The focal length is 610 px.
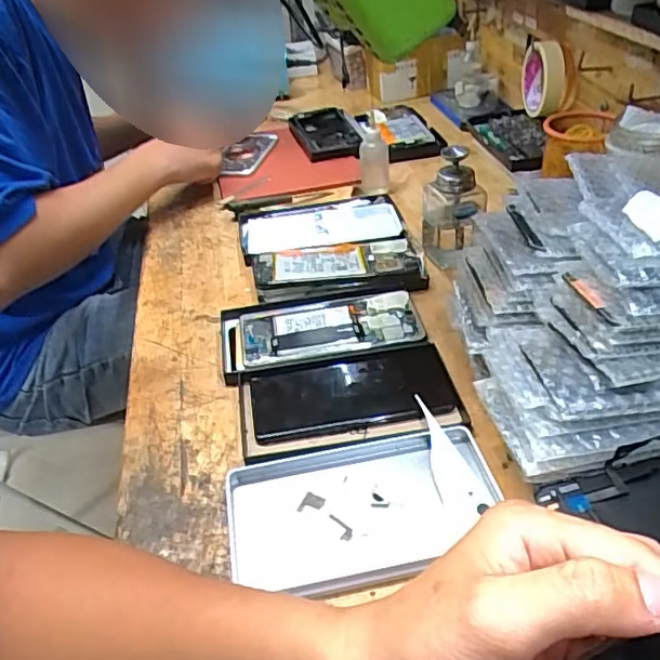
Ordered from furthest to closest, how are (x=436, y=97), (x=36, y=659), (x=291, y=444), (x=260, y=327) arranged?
(x=436, y=97) → (x=260, y=327) → (x=291, y=444) → (x=36, y=659)

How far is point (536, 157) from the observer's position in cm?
79.0

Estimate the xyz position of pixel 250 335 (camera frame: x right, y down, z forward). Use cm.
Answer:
(-7.2, 0.5, 55.2)

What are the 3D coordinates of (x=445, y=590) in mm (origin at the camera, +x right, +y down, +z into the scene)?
(41, 92, 216)

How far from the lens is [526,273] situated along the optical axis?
42.6cm

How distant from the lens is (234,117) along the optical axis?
3.400 feet

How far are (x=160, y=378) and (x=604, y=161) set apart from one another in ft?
1.331

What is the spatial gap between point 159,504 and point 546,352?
0.285 metres

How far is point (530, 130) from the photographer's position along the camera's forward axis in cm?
82.5

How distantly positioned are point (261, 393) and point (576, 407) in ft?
0.813

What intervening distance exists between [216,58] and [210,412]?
27.05 inches

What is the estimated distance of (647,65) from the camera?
634mm

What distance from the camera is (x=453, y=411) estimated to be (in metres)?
0.481

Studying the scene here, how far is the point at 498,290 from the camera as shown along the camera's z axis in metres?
0.442

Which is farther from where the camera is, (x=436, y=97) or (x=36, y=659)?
(x=436, y=97)

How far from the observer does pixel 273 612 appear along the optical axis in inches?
10.34

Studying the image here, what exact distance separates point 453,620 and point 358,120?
0.868 metres

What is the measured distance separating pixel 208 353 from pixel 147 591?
0.285m

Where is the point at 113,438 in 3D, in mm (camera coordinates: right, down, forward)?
(-483, 242, 1355)

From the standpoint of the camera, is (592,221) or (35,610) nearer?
(35,610)

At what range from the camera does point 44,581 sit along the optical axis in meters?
0.312

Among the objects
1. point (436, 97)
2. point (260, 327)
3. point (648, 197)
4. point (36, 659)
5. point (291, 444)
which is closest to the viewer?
point (36, 659)

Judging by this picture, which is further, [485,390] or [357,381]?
[357,381]
